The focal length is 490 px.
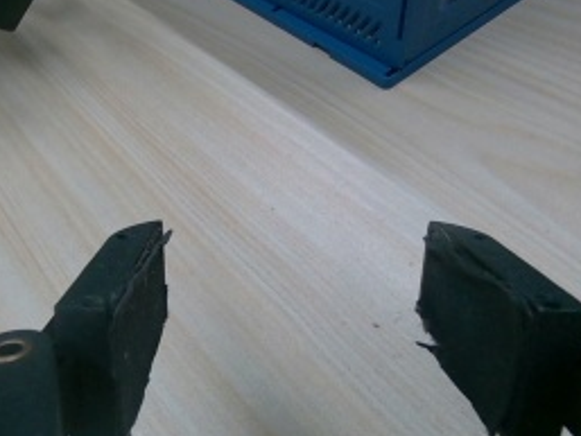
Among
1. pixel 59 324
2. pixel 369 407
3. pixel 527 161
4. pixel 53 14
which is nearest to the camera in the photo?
pixel 59 324

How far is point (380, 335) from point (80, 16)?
0.261 metres

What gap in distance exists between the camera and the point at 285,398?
0.151 metres

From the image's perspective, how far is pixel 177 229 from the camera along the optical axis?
0.631 feet

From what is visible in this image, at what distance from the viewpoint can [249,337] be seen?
16.4 cm

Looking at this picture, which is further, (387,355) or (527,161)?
(527,161)

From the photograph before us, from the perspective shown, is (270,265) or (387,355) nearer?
(387,355)

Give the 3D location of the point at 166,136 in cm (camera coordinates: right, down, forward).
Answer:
(-5.8, -3.8, 22.4)

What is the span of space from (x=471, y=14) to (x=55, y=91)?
21.4 centimetres

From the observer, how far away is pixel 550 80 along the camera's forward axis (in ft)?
0.761

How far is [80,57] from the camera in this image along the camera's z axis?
26.7 cm

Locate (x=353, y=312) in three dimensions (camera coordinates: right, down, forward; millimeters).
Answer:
(21, 32, 167)

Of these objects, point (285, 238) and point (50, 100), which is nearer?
point (285, 238)

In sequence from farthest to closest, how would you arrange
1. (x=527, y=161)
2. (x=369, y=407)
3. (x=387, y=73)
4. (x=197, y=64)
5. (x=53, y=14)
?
1. (x=53, y=14)
2. (x=197, y=64)
3. (x=387, y=73)
4. (x=527, y=161)
5. (x=369, y=407)

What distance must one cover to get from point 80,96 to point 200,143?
78mm

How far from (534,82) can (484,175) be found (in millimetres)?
64

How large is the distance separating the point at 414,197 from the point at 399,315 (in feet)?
0.168

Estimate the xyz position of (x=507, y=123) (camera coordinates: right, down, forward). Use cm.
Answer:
(9.2, -4.0, 21.7)

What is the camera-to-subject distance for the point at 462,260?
88 mm

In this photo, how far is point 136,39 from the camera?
274mm

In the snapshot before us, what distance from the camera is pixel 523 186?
19.6 cm

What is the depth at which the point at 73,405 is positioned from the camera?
0.069 metres

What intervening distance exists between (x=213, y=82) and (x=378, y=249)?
0.407 feet
